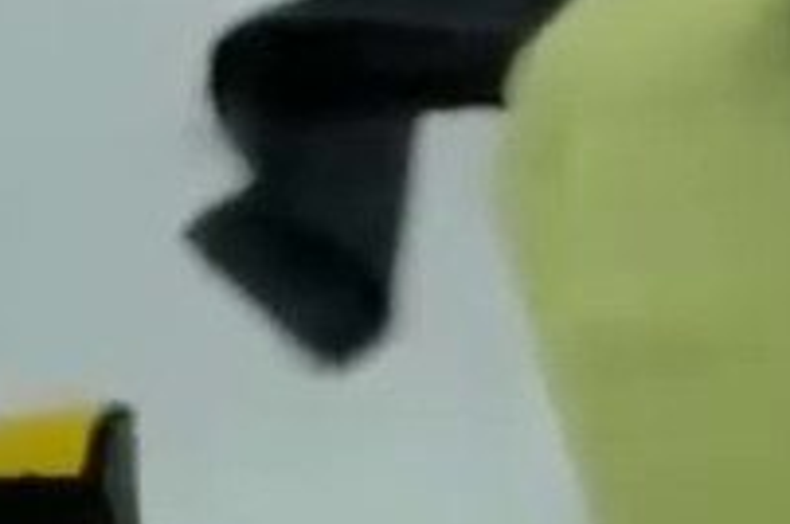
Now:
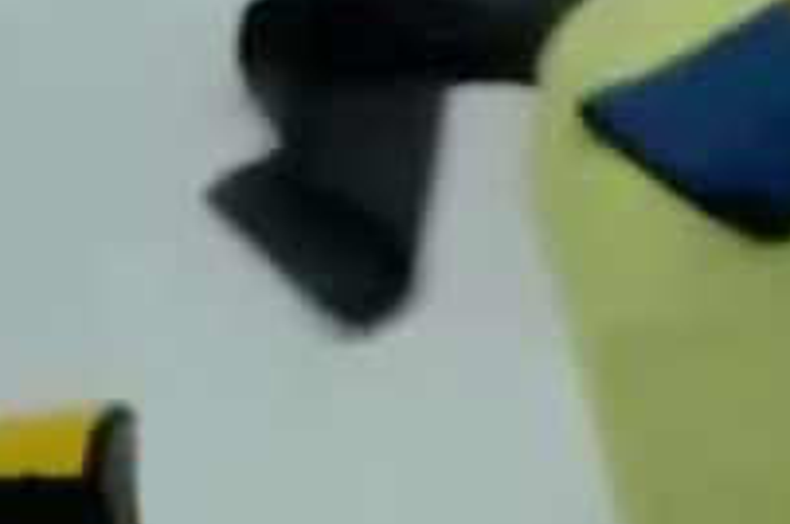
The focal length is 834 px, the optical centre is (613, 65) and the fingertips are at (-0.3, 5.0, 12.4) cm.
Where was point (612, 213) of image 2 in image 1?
[586, 231]
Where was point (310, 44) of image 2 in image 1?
[278, 78]
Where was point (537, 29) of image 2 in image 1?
[506, 50]
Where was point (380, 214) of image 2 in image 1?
[354, 245]
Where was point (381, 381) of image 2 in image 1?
[359, 409]
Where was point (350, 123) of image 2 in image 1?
[322, 155]
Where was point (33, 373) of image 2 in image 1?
[21, 391]
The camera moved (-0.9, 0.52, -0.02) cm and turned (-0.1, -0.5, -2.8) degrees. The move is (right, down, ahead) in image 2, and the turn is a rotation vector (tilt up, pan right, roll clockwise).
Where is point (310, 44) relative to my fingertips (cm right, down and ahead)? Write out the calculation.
Same point in image 1: (278, 78)
Lens distortion: too large to triangulate
Depth ≈ 30.5 cm
Right of the camera ≈ -11.6 cm
Down from the camera ≈ -0.8 cm
Offset = (right, down, depth) - fingertips = (-11.6, -0.8, 30.5) - (-0.3, 5.0, 12.4) = (-11.3, -5.8, 18.1) cm
Would closing now pinch that exact spot? no
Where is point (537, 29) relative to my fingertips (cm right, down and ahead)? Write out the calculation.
Same point in image 1: (506, 50)
Lens distortion: small
With the camera's turn undone = (506, 50) rotated by (0.1, 0.5, 2.8) degrees = (514, 44)
Parallax in x = 514 - 537 = -23 px
Pixels from centre = 514 - 613 = -99 px
Depth = (focal length × move right - pixels from centre × move ahead) / parallax = (834 × (-0.9) - (-99) × (-0.02)) / (-23) = (-750.6 - 1.98) / (-23) = -752.58 / (-23) = 32.7 cm
Right of the camera = (x - centre x) × depth / focal length = (537 - 613) × 32.7 / 834 = -3.0 cm
Down from the camera = (y - centre y) × depth / focal length = (29 - 65) × 32.7 / 834 = -1.4 cm
Offset = (right, down, depth) - fingertips = (-3.0, -1.4, 32.7) - (-0.3, 5.0, 12.4) = (-2.7, -6.4, 20.3) cm
Would closing now pinch that exact spot? no
